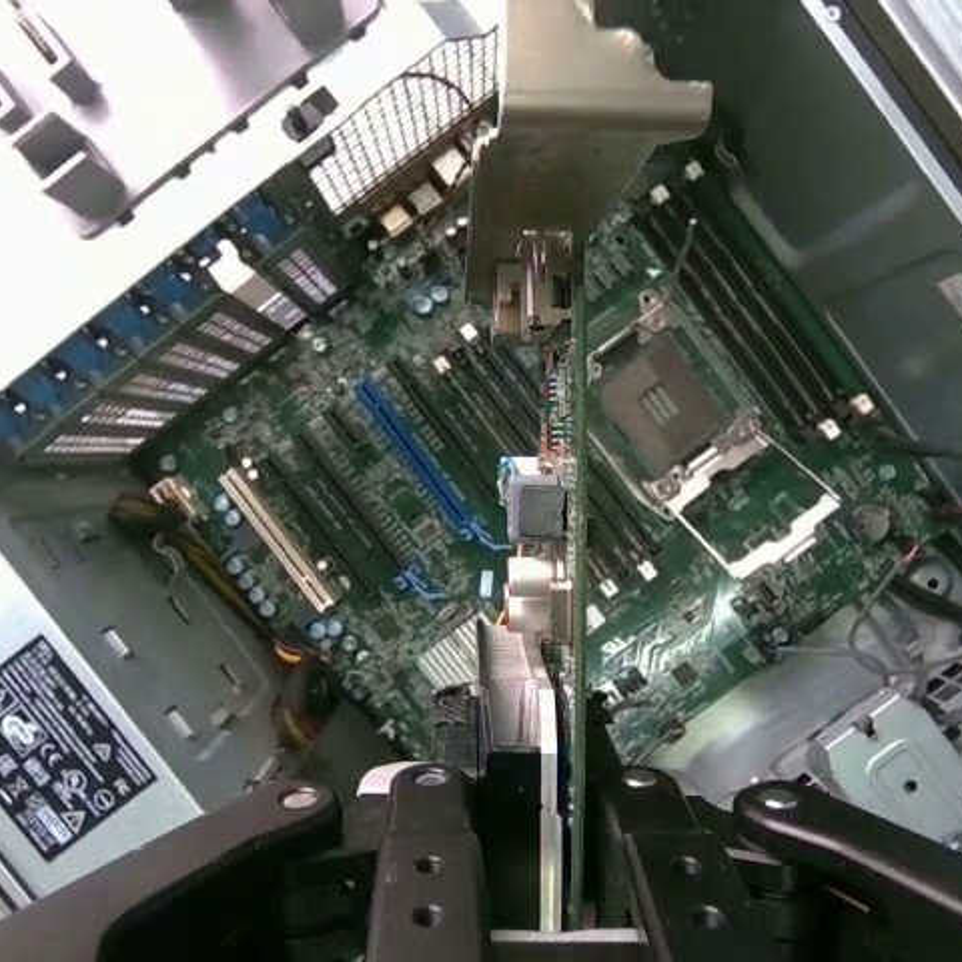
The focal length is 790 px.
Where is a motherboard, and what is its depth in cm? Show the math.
Pixel: (341, 475)
Opposite edges: (379, 247), (722, 692)
Span in pixels = √((722 - 379)² + (692 - 247)²) = 562 px
Physical span ≈ 29.0 cm
Distance from the camera = focal length × physical span / span in pixels = 790 × 29.0 / 562 = 40.8 cm
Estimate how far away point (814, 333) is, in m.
0.402
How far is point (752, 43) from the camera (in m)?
0.298
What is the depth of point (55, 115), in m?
0.382
